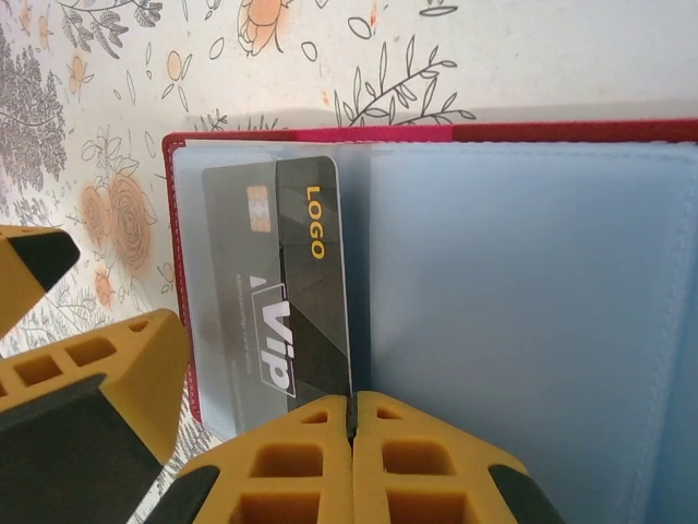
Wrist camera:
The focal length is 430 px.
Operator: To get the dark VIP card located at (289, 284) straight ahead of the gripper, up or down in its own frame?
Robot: Up.
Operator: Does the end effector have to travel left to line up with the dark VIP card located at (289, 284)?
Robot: Yes.
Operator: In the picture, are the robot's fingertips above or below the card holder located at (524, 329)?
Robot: Below.
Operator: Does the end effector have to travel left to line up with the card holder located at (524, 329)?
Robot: No.
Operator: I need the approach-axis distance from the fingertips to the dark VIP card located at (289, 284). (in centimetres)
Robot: About 2.1 centimetres.
